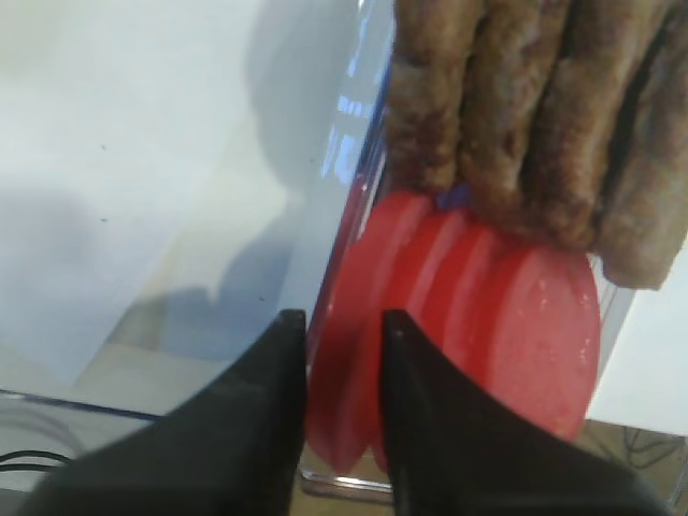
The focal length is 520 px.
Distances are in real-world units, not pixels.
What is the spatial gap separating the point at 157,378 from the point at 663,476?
0.22 m

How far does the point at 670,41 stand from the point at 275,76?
105 mm

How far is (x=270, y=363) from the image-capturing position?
0.09 metres

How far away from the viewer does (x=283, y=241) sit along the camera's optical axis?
0.17 m

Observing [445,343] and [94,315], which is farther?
[94,315]

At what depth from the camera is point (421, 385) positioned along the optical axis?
8.3 cm

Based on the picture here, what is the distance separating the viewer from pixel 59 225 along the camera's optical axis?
163 mm

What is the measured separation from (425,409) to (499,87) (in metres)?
0.07

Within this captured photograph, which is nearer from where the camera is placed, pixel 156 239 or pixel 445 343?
pixel 445 343

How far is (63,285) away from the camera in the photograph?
16.7cm

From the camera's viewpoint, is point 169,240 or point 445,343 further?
point 169,240

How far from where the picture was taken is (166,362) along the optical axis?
0.18m

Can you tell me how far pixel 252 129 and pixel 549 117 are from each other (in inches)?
3.52

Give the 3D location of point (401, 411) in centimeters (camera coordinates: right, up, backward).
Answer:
(0.9, -2.9, -9.1)

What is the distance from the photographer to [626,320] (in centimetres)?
21.1

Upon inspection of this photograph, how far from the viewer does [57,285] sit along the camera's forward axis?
0.17m

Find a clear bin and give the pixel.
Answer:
[341,177]

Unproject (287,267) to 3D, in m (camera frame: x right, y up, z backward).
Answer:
(-0.020, -0.009, -0.177)
